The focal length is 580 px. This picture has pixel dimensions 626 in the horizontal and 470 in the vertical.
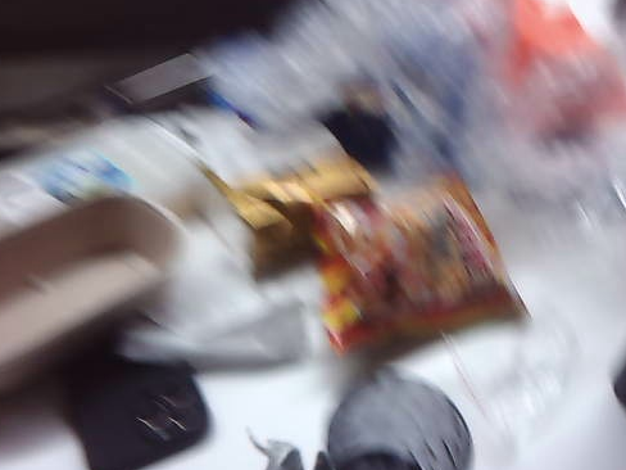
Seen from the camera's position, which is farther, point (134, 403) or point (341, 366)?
point (341, 366)

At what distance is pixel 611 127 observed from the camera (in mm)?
555

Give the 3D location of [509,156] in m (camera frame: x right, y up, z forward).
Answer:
(0.191, 0.077, 0.554)

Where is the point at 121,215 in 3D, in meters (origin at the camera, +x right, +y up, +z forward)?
(-0.154, 0.016, 0.485)

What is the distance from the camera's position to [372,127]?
60.9 centimetres

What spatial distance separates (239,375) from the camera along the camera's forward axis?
43.2 centimetres

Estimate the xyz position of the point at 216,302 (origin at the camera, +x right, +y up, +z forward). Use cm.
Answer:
(-7.7, -5.4, 47.5)

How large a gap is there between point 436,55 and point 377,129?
0.127 meters

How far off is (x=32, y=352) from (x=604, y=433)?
395 mm

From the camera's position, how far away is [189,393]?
1.336 ft

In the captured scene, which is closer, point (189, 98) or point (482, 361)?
point (482, 361)

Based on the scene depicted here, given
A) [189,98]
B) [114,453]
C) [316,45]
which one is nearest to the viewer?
[114,453]

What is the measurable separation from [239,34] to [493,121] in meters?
0.351

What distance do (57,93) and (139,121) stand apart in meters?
0.102

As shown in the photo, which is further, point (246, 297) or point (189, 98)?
point (189, 98)

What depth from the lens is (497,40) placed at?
19.52 inches

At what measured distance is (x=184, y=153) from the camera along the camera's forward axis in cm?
57.7

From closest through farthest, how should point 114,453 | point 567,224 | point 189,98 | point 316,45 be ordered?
point 114,453 → point 316,45 → point 567,224 → point 189,98

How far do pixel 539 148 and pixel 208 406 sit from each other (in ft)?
1.279

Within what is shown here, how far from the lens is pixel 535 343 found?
468 millimetres

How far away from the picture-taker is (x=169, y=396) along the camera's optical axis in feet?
1.329

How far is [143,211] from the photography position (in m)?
0.479

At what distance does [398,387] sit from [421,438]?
0.145 feet
